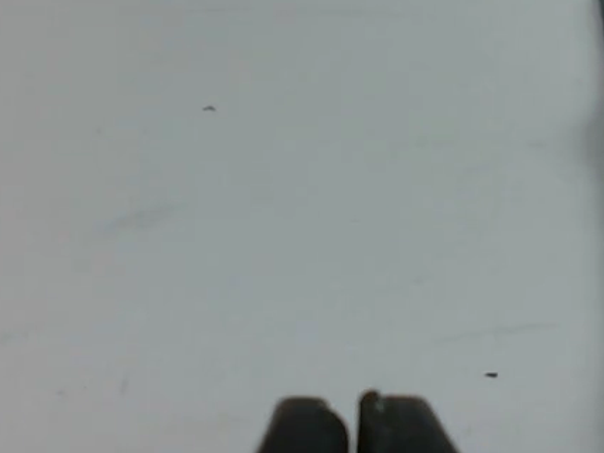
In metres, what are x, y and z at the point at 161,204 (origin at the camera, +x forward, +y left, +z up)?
(0.340, 0.037, 0.006)

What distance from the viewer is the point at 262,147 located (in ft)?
1.164

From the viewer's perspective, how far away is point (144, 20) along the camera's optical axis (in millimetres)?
406

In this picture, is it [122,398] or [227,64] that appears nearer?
[122,398]

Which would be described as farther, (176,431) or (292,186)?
(292,186)

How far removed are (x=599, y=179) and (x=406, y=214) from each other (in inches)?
2.06

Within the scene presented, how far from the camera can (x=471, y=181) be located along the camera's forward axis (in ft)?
1.108

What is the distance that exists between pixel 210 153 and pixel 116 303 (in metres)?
0.059

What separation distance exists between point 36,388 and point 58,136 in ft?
0.306

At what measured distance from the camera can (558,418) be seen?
0.915ft

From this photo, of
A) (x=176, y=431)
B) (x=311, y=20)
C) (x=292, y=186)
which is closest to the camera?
(x=176, y=431)

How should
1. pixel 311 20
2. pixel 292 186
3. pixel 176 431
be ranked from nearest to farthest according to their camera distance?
pixel 176 431 < pixel 292 186 < pixel 311 20

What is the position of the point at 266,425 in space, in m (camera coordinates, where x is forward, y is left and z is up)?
(0.283, 0.008, -0.044)

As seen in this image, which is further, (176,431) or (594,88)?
(594,88)

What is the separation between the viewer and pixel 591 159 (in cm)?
34.1

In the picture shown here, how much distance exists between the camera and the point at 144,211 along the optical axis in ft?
1.110

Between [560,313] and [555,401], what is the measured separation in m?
0.026

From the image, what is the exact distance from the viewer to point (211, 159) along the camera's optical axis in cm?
35.2

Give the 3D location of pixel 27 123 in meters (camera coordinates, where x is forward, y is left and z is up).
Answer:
(0.370, 0.079, 0.030)

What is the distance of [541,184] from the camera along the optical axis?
1.098 ft

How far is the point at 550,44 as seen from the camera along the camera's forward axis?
0.380 meters

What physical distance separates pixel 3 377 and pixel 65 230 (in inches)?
1.96

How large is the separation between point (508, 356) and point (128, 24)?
7.05 inches
